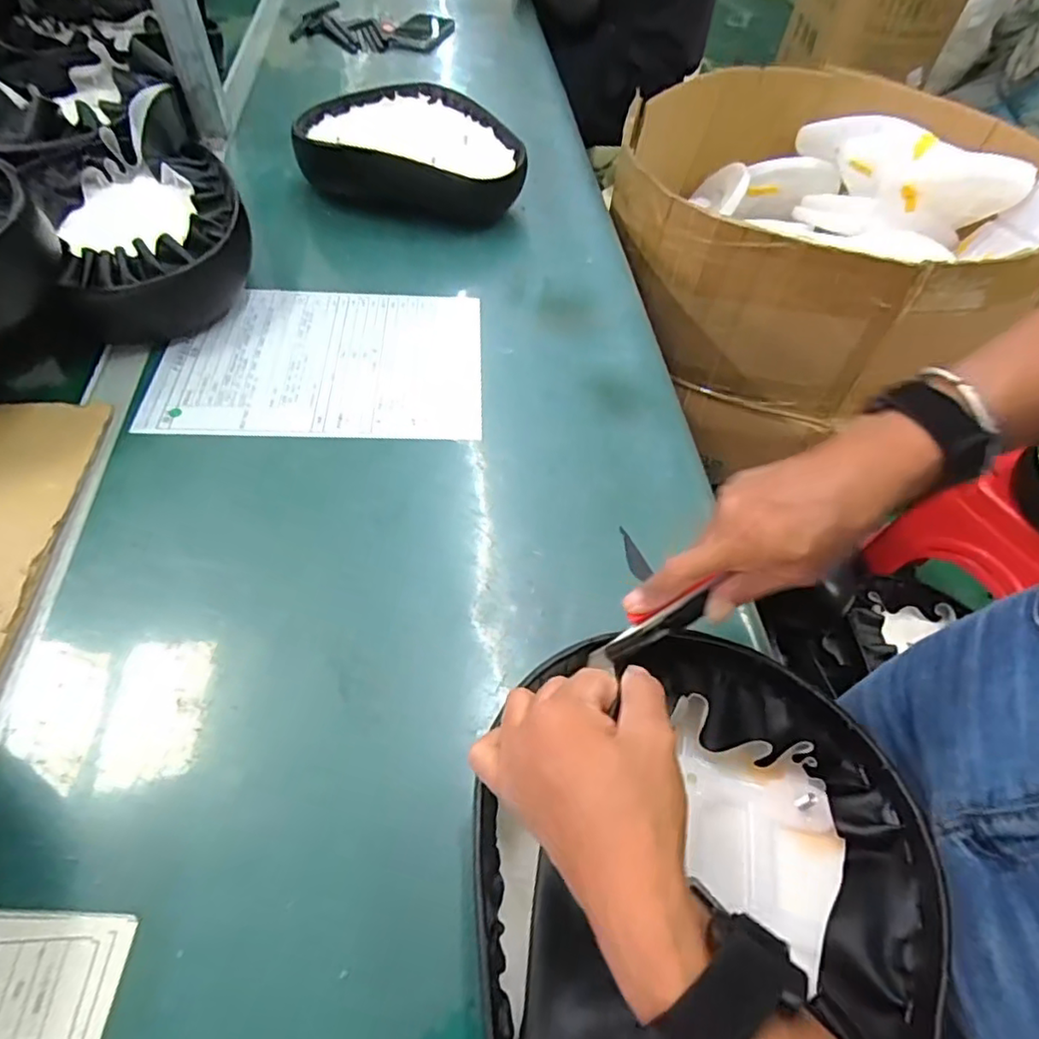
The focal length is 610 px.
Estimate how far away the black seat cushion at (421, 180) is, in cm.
76.9
